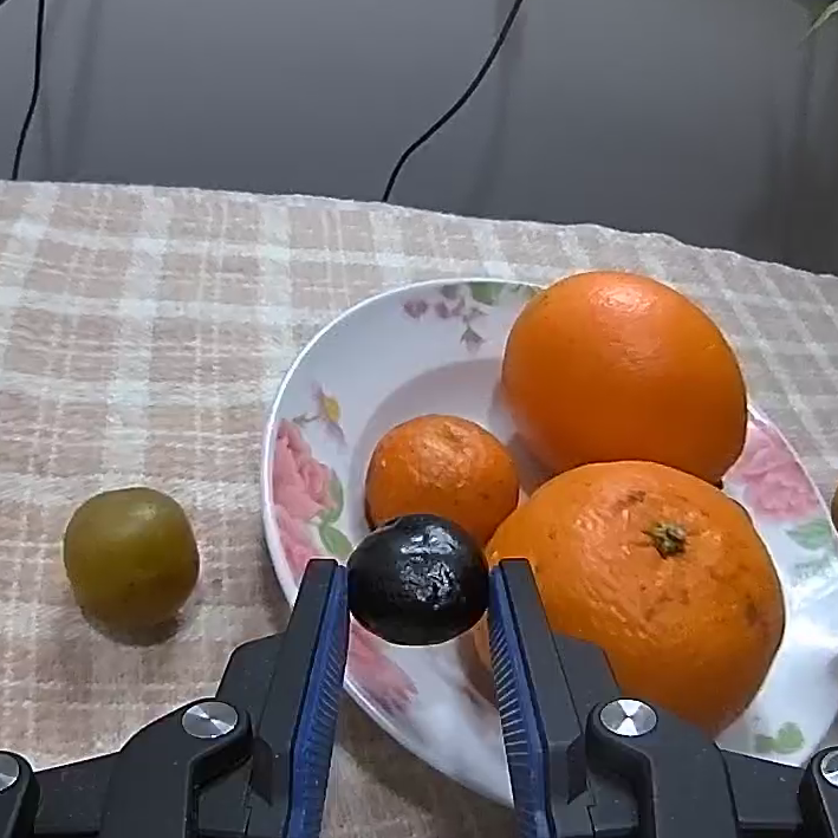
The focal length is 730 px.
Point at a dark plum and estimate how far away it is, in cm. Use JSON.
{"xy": [417, 582], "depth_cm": 11.7}
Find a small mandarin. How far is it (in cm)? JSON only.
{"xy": [441, 479], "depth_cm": 17.3}
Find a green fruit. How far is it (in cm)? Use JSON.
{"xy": [128, 573], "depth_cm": 14.6}
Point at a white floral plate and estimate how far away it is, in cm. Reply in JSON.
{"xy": [314, 414], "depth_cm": 18.8}
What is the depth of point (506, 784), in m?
0.13
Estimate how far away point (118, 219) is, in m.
0.27
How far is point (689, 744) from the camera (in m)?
0.07
